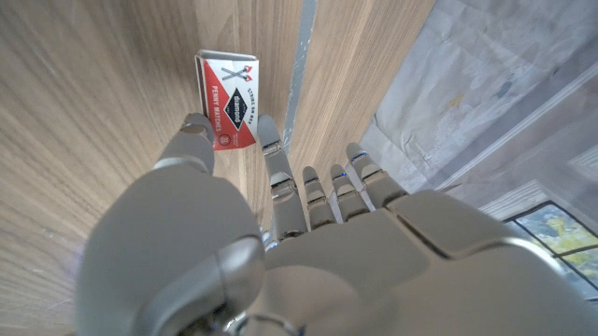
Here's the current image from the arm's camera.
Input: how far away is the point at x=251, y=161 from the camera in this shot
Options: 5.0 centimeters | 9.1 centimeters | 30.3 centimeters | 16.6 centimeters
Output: 30.3 centimeters
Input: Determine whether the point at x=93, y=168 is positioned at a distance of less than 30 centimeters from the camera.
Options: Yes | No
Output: Yes
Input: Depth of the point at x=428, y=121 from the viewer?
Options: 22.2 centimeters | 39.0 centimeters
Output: 39.0 centimeters
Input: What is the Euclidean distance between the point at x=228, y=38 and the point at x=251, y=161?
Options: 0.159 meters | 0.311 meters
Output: 0.159 meters
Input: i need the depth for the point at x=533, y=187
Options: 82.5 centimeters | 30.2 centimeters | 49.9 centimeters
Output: 30.2 centimeters
